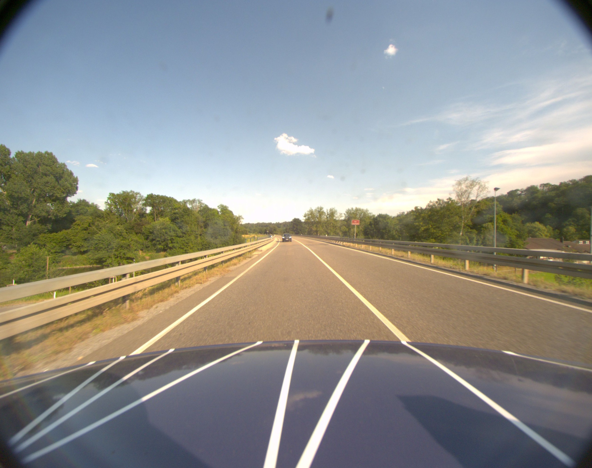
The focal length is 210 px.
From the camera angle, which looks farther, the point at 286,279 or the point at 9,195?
the point at 9,195

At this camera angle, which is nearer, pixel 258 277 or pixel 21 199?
pixel 258 277

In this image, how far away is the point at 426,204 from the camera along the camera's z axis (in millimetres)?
39498

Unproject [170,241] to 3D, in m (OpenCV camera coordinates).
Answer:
(-47.45, 2.05, 77.62)

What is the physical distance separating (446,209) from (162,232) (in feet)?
282

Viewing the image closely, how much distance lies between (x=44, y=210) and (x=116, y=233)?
21302 mm

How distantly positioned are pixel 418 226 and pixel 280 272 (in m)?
37.1

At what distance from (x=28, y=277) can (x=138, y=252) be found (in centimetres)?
4814

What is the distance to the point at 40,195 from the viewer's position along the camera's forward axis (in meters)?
65.2

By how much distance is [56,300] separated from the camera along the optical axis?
3.13 meters

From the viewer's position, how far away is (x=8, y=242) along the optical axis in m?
54.7

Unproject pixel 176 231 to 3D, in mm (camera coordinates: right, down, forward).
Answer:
(-45774, -1917, 79040)

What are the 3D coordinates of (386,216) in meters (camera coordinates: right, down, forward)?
(26.11, -5.73, 60.77)

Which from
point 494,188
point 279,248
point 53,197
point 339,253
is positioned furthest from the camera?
point 53,197

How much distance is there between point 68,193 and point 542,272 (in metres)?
108

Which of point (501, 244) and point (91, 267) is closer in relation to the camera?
point (501, 244)

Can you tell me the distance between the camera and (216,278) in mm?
8300

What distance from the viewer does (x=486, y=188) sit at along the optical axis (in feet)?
139

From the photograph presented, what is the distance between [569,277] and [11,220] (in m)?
108

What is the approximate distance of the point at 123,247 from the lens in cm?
6793

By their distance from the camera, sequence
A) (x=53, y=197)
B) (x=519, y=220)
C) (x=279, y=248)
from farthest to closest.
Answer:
(x=53, y=197)
(x=519, y=220)
(x=279, y=248)

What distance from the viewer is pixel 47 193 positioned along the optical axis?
65216 mm

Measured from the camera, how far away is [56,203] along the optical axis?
6717cm
